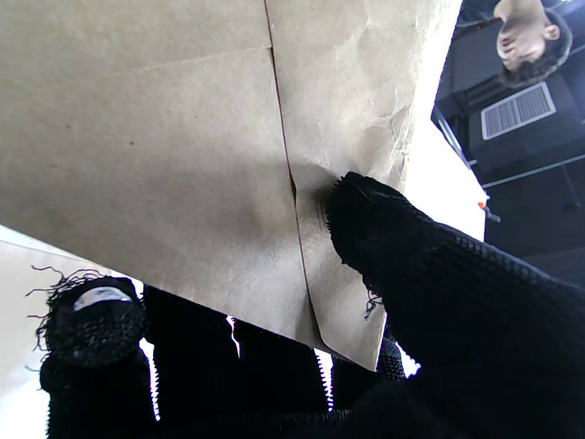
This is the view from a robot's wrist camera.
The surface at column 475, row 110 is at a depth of 346 cm.
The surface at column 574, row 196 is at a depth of 277 cm.
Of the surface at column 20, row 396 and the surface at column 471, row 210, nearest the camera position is the surface at column 20, row 396.
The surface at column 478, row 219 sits 114 cm from the camera.
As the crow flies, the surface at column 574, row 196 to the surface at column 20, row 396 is 357 cm.
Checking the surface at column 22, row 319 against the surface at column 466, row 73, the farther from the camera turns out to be the surface at column 466, row 73.
